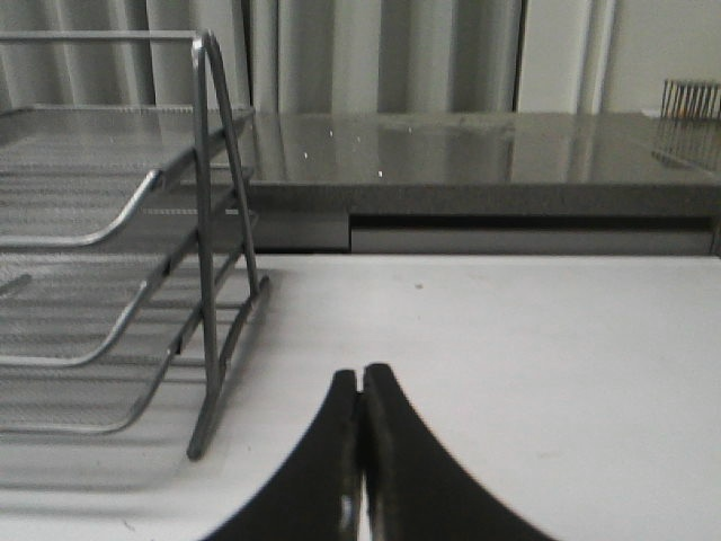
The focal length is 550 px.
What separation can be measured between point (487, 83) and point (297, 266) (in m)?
0.775

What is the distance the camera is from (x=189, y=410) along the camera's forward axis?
0.432 metres

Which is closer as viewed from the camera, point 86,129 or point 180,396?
point 180,396

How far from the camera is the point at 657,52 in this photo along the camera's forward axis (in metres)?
1.180

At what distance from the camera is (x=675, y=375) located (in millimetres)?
468

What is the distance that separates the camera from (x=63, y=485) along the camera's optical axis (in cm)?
36.2

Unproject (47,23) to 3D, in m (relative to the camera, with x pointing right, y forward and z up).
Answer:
(-0.681, 1.232, 0.516)

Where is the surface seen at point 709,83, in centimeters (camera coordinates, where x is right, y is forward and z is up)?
(70.2, 111.5, 34.6)

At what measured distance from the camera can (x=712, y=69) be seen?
3.893 ft

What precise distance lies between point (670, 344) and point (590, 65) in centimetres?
86.0

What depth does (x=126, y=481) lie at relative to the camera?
1.199ft

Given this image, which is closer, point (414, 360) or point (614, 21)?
point (414, 360)

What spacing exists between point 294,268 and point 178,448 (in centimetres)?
31.4

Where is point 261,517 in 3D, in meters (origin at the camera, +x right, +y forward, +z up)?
(-0.011, 0.065, -0.030)

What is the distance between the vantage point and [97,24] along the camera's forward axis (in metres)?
1.222

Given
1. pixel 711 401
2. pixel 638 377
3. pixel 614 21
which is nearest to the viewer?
pixel 711 401

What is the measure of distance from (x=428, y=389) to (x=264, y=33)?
98.1 cm

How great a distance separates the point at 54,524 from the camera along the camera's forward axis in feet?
1.099

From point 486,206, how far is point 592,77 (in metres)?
0.708

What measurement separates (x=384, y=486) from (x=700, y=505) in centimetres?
36.2

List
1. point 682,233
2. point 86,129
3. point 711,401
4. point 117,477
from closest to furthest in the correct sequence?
point 117,477
point 711,401
point 86,129
point 682,233

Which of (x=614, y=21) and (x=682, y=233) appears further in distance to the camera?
(x=614, y=21)

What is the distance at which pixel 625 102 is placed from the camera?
122.2 cm
